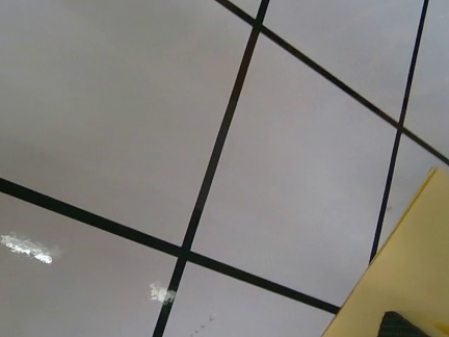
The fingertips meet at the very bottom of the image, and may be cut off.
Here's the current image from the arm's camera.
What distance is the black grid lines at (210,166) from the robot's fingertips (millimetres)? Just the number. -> 76
